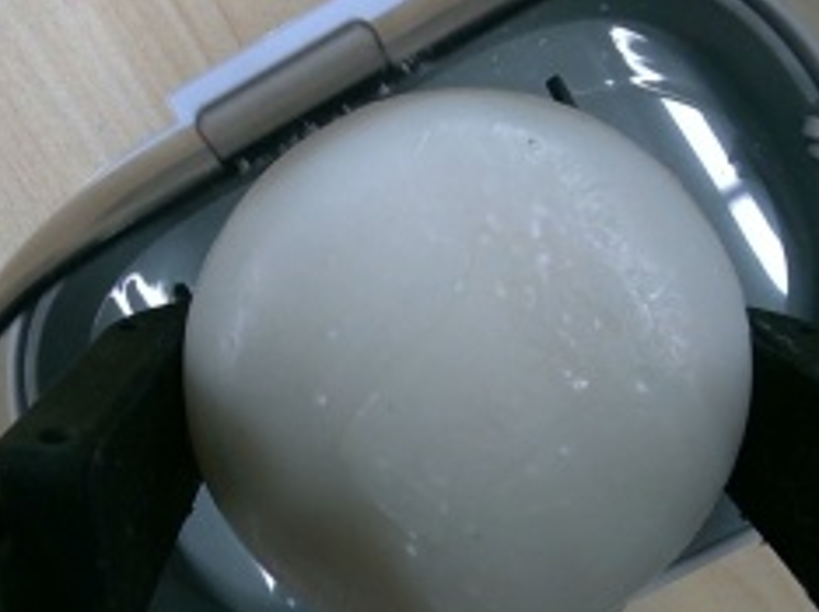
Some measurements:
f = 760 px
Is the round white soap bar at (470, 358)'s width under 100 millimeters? yes
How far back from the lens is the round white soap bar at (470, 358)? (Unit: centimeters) 6.9 centimeters
